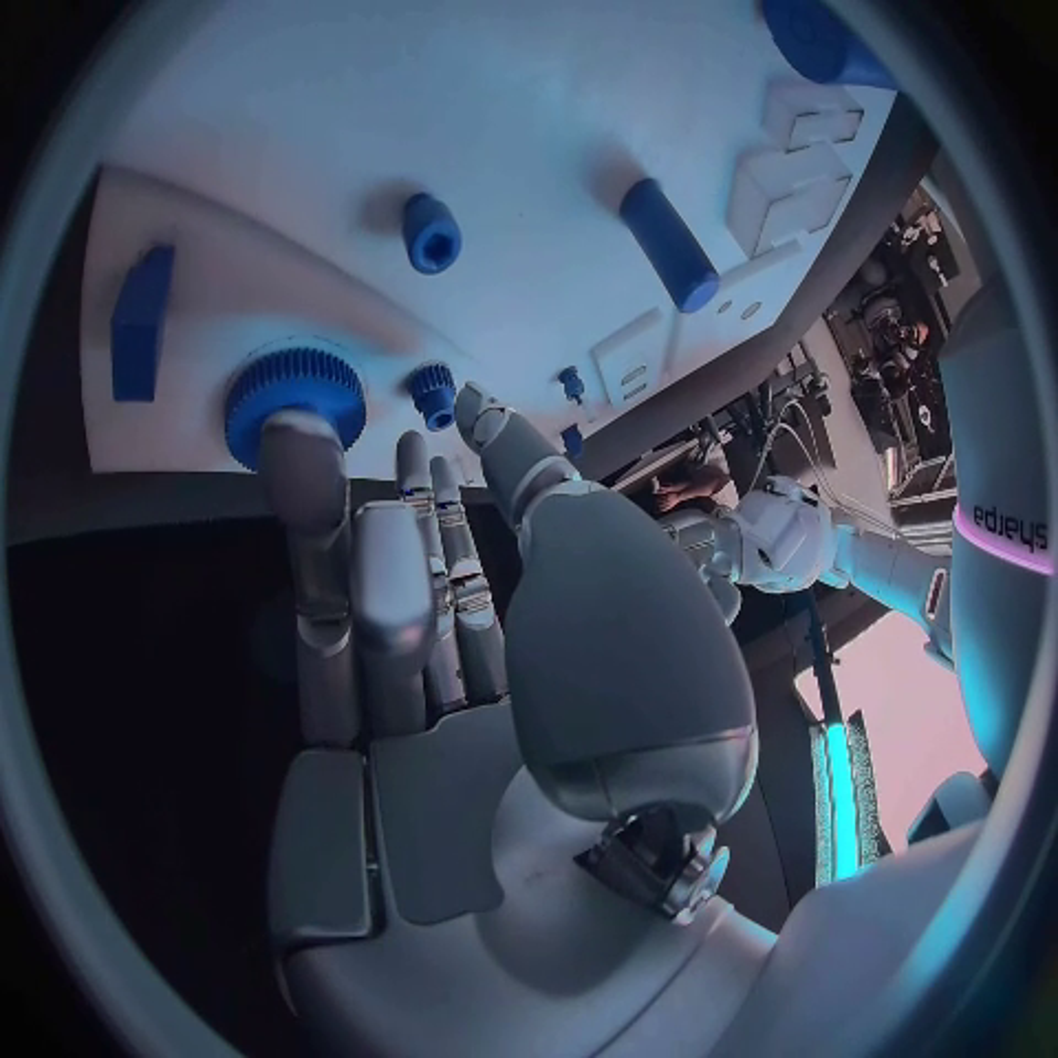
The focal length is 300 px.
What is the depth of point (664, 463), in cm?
161.1
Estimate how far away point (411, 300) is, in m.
0.082
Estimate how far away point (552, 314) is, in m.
0.125
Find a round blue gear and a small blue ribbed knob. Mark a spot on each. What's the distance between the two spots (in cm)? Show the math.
Round blue gear: at (294, 395), depth ≈ 8.6 cm
Small blue ribbed knob: at (430, 395), depth ≈ 12.9 cm
Gap in the image plane ≈ 4.3 cm
Depth gap = 12.9 - 8.6 = 4.3 cm
Distance = √(gap in the image plane² + depth gap²) = √(4.3² + 4.3²) = 6.1 cm
